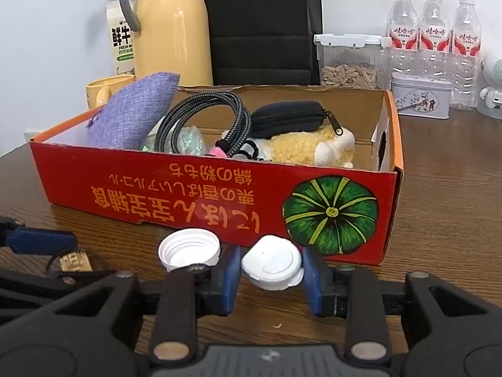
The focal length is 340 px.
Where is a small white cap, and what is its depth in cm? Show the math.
Location: (271, 261)
Endpoints: (254, 244), (295, 286)
Apparent size = sqrt((295 - 254)^2 + (286 - 244)^2) = 59 px
Actual size: about 2.7 cm
Distance = focal length * actual size / apparent size = 340 * 2.7 / 59 = 15.6 cm
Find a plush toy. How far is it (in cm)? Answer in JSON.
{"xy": [312, 145], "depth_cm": 25.9}
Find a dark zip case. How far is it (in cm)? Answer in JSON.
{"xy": [289, 118], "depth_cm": 28.4}
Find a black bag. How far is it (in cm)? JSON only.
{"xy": [267, 9], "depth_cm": 56.1}
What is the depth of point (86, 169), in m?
0.25
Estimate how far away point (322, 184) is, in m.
0.19
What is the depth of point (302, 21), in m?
0.54
